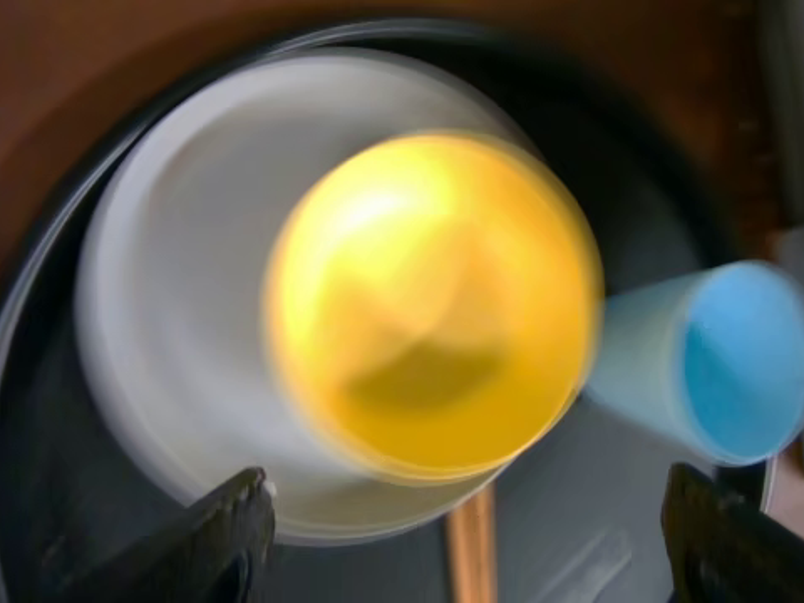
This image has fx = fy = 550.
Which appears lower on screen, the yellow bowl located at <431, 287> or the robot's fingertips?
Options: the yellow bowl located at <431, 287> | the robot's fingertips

the robot's fingertips

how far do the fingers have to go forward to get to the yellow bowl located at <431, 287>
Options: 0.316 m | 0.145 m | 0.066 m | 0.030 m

0.145 m

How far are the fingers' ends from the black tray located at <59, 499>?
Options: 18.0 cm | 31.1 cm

18.0 cm

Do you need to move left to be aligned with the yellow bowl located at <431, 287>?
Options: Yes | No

Yes

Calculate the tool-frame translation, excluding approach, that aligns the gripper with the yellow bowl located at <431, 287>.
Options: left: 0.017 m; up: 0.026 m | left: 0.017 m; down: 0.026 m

left: 0.017 m; down: 0.026 m

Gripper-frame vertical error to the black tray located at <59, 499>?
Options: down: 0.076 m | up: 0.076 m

down: 0.076 m

